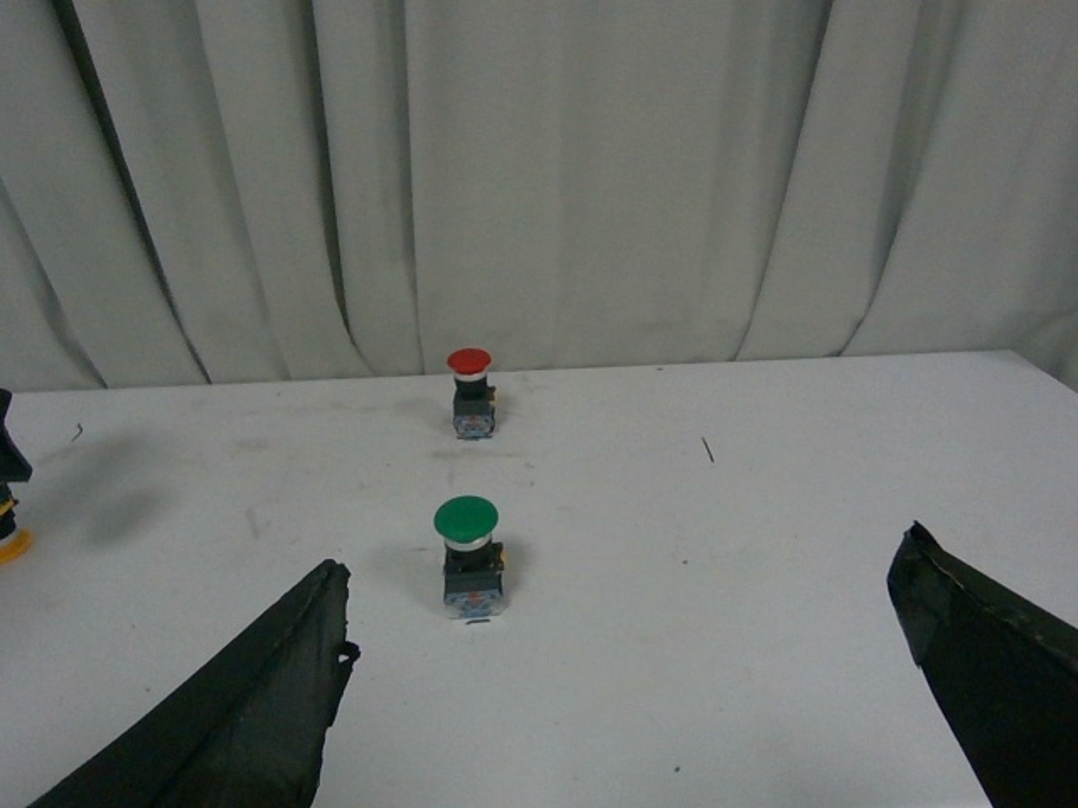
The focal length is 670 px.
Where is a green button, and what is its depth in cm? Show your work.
Pixel: (465, 520)
Endpoints: (435, 519), (497, 519)
Size in the image = 497 - 435 = 62 px
True size ≈ 3.7 cm
Depth = focal length · true size / size in the image = 670 · 3.7 / 62 = 40.0 cm
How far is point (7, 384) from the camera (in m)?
0.695
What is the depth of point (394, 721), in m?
0.368
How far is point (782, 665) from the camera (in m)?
0.395
